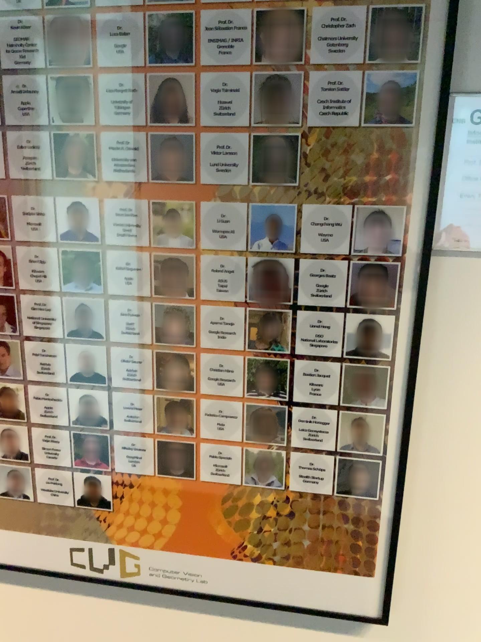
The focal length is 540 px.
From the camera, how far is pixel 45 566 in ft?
3.36

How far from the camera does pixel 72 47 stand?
782 mm

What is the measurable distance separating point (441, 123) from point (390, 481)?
0.55 metres

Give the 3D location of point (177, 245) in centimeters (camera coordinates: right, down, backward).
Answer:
(-9, -10, -83)

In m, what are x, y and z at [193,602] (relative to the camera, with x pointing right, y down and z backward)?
(-0.09, 0.54, -1.01)

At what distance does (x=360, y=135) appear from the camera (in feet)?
2.44

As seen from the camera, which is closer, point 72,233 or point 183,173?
point 183,173

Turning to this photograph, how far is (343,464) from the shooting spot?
0.87m

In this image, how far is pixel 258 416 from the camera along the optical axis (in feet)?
2.86

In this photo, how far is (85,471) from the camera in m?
0.95

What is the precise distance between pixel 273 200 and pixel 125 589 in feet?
2.60

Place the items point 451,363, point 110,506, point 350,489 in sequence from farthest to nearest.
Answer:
point 110,506 → point 350,489 → point 451,363

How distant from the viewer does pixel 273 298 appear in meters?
0.82

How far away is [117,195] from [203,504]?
1.76 feet

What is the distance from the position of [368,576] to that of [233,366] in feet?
1.42

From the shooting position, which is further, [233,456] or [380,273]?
[233,456]

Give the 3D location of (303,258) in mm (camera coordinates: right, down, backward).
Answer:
(95, -83, -799)

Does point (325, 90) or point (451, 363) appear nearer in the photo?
point (325, 90)

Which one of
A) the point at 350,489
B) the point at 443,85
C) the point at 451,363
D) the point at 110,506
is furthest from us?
the point at 110,506

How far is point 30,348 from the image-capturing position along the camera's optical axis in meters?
0.92

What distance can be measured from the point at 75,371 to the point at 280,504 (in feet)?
1.36

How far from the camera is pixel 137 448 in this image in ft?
3.05

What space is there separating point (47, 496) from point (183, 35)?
0.81 meters
